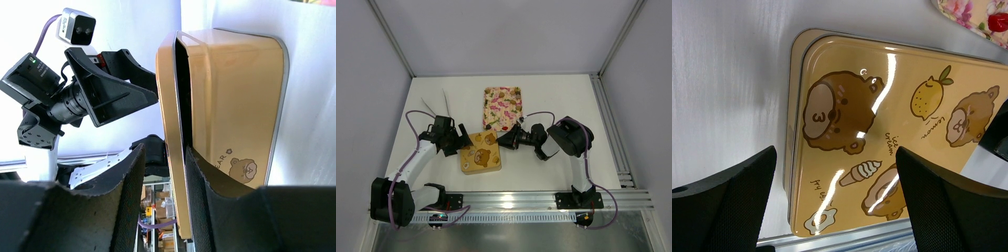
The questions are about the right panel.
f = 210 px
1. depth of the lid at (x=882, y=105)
14.2 centimeters.
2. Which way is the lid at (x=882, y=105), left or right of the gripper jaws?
Right.
